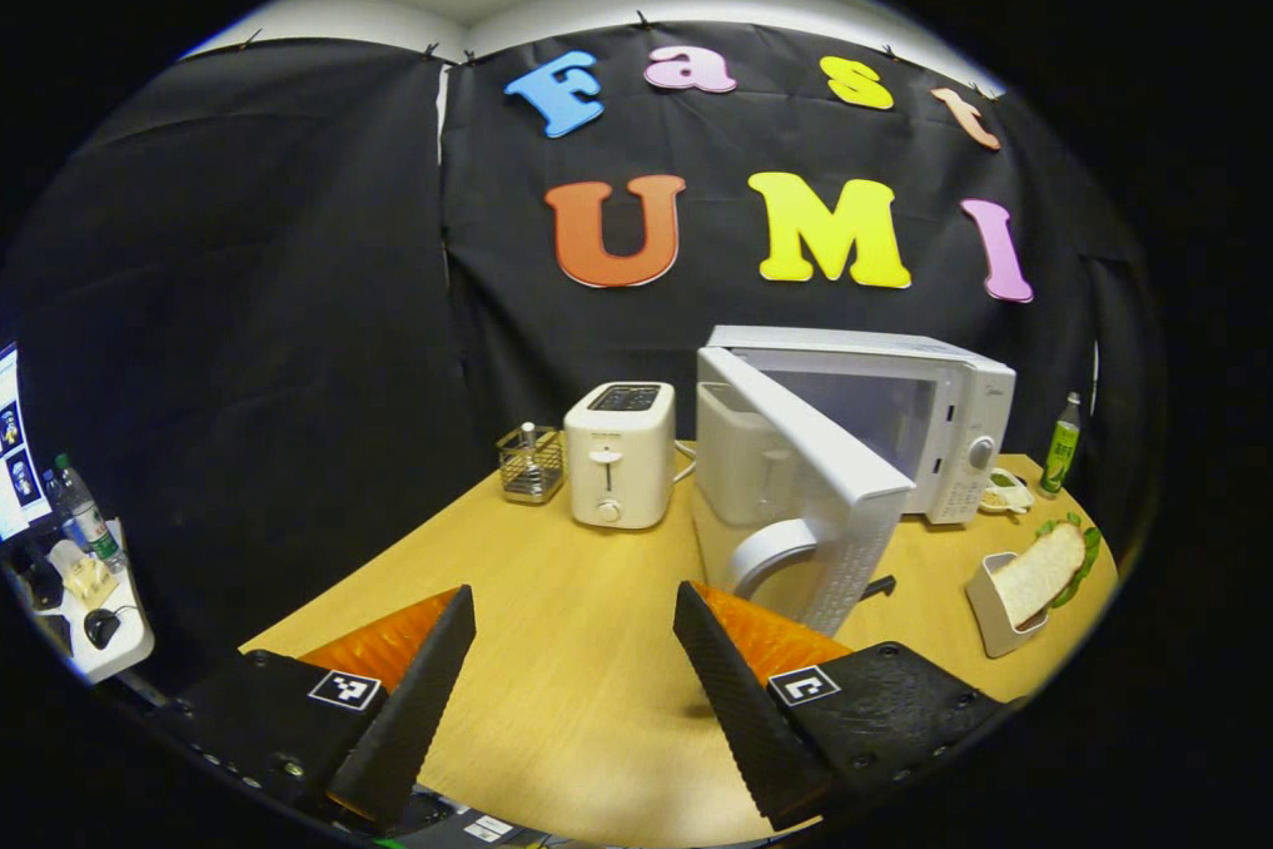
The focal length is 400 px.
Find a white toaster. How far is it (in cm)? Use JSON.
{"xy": [621, 418], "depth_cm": 44.8}
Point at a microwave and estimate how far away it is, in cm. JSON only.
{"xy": [916, 396], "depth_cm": 37.0}
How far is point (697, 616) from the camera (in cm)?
12.1
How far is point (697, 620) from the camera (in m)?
0.119
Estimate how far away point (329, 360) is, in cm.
65.2
